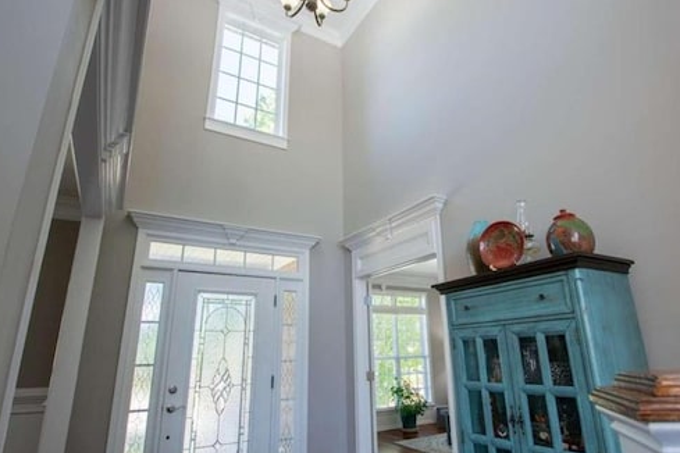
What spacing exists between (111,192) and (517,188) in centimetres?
309

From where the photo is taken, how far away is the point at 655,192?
200 cm

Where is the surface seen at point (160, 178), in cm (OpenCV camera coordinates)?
(-177, -48, 411)

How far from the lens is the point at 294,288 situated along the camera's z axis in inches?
174

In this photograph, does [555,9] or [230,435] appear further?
[230,435]

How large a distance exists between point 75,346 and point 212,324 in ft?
3.53

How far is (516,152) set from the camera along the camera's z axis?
284 centimetres

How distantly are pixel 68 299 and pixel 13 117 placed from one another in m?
3.22

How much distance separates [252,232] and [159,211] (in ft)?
2.97

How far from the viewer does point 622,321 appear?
1.93 meters

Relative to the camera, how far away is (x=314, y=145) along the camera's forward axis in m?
5.15

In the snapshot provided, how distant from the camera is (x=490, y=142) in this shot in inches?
121

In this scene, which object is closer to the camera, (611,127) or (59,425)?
(611,127)

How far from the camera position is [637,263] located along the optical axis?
2.04 meters

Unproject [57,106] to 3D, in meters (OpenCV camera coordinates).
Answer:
(-0.67, -0.29, 1.00)

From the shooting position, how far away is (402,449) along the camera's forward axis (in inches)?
238

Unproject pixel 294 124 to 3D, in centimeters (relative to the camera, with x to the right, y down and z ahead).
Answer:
(-56, -129, 512)

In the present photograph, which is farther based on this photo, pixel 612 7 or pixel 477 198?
pixel 477 198

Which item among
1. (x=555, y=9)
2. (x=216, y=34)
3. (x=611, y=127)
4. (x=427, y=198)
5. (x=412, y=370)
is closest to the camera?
(x=611, y=127)

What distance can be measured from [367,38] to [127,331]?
4.29 m

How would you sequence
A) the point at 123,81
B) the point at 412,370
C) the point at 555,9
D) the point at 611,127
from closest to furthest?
the point at 123,81, the point at 611,127, the point at 555,9, the point at 412,370

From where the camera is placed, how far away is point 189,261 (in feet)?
13.2

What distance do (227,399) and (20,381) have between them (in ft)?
5.59
